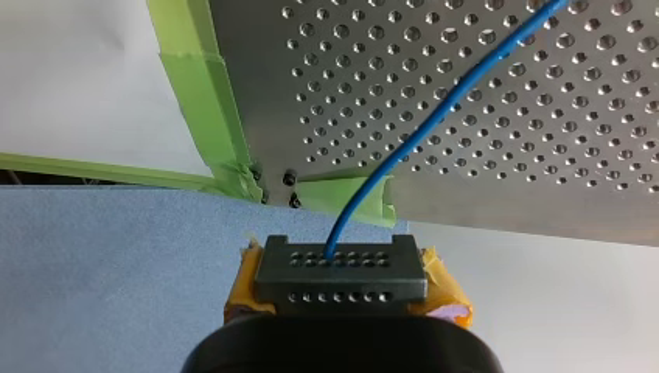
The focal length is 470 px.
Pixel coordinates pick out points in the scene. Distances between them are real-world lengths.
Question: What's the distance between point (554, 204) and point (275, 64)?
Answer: About 23.4 cm, straight-line.

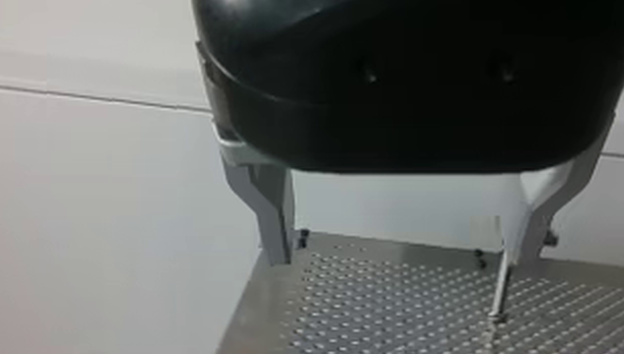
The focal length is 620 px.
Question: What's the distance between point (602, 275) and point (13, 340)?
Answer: About 126.5 cm, straight-line.

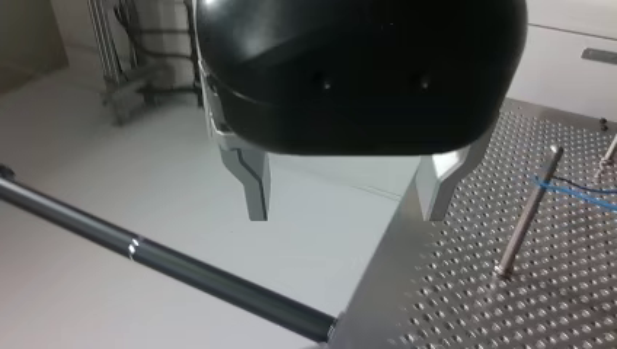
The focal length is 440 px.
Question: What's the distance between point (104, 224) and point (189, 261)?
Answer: About 12.4 cm, straight-line.

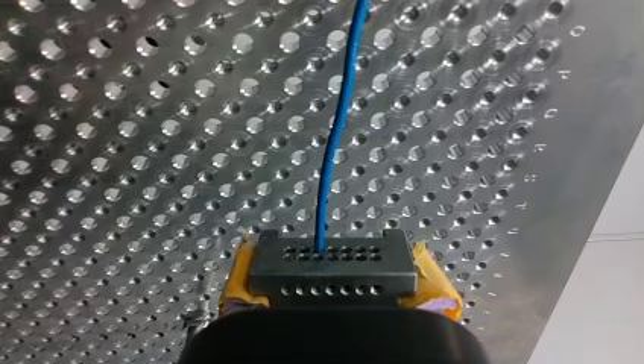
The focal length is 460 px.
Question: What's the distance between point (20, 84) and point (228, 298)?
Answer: About 16.4 cm, straight-line.

